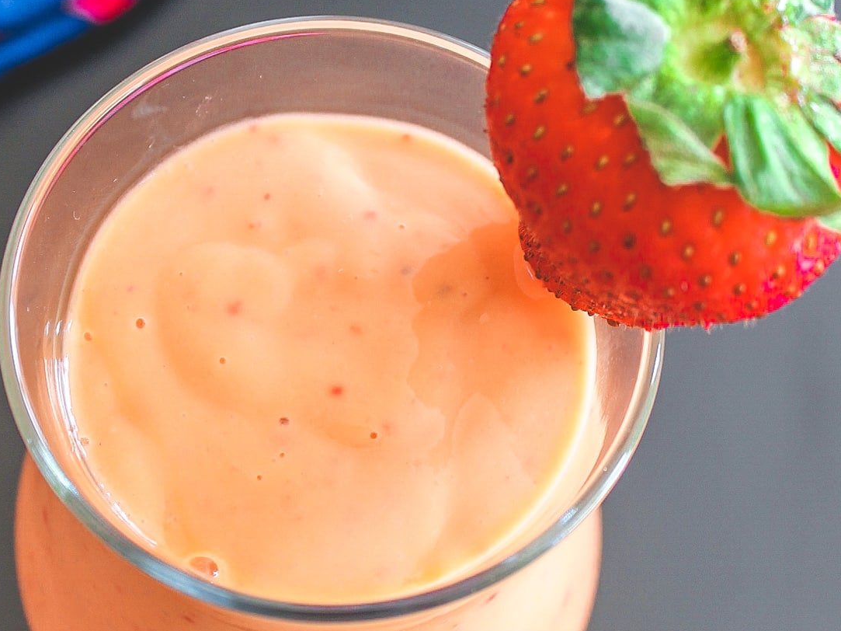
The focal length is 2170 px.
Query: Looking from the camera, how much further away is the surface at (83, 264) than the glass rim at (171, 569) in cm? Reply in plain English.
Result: Around 4 centimetres, I think.
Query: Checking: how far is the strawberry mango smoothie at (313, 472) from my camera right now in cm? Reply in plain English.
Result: Looks like 27 centimetres.
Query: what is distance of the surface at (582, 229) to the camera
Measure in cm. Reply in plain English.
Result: Roughly 23 centimetres from the viewpoint.
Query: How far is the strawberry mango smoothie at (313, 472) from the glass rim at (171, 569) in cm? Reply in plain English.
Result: 3 centimetres
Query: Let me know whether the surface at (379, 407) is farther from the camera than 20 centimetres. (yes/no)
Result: yes
